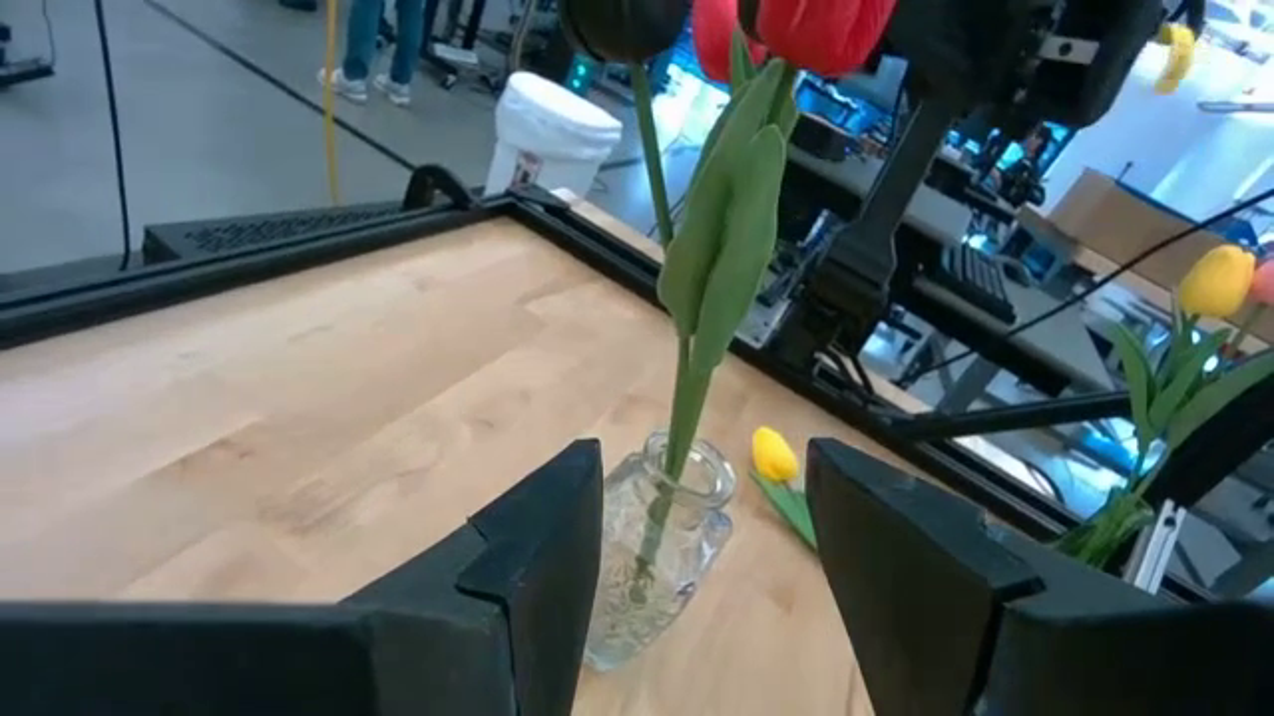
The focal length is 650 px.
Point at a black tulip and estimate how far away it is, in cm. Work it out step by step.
Position in the image: (622, 30)
Edges: (566, 31), (679, 31)
Apparent size = 679 - 566 = 113 px
Physical size ≈ 2.9 cm
Depth = focal length * physical size / apparent size = 650 * 2.9 / 113 = 16.7 cm
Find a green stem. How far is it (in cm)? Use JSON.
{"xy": [643, 96], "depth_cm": 17.7}
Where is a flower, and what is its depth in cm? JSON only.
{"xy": [1215, 287], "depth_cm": 40.1}
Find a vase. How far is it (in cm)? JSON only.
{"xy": [657, 559], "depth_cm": 28.6}
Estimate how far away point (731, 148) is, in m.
0.184
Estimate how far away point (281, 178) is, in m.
2.438
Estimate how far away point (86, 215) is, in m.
1.807
